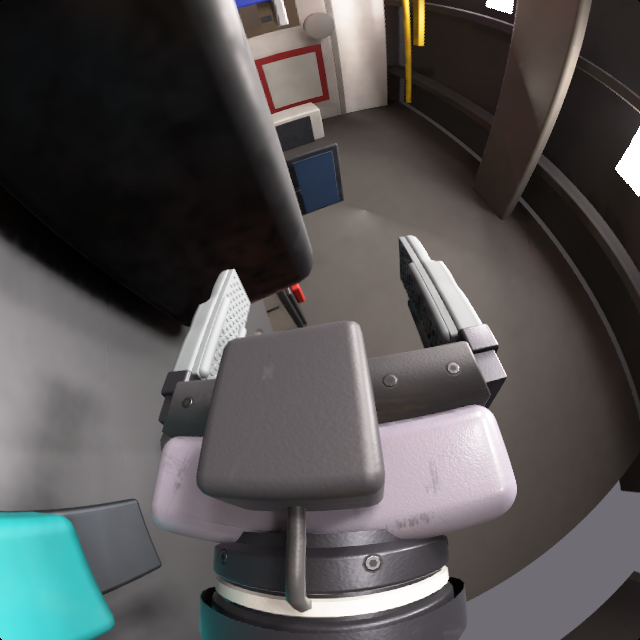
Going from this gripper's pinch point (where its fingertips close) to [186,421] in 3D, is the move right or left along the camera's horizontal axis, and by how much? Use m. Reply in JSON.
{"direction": "left", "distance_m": 0.039}

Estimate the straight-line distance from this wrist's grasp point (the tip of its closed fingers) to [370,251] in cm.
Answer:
278.0

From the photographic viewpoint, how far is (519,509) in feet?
5.239

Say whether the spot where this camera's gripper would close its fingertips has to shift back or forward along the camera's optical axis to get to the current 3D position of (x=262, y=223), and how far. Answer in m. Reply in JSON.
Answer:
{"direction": "forward", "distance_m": 0.085}

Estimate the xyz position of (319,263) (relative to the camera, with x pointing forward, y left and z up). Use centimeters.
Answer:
(282.6, 0.5, 59.6)

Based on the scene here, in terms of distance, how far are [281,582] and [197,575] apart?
0.243 meters

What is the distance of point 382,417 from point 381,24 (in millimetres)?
5493

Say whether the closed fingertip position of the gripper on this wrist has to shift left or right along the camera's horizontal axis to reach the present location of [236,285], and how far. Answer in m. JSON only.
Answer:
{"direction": "left", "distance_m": 0.048}

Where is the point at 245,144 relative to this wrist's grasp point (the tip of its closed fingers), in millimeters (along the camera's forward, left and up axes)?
(9, 54, 100)

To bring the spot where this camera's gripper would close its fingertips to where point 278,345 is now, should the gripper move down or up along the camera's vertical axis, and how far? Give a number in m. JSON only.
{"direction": "down", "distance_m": 0.034}

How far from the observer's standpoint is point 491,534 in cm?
156.7

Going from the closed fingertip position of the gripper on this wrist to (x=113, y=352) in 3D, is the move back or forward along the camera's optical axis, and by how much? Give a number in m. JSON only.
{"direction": "forward", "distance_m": 0.049}

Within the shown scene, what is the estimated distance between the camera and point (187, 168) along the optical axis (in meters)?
0.160

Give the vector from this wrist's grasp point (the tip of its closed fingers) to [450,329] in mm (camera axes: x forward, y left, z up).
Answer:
(-67, -47, -32)

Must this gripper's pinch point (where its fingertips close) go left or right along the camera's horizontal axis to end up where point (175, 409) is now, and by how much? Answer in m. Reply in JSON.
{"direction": "left", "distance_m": 0.045}

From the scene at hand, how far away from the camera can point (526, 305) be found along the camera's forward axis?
2.302 metres

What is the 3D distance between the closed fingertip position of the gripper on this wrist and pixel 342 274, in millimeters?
2627

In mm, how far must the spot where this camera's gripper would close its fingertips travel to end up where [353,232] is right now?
2944

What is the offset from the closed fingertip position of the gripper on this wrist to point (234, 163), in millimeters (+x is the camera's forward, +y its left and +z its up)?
(18, 64, 89)

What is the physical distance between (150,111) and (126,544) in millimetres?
283
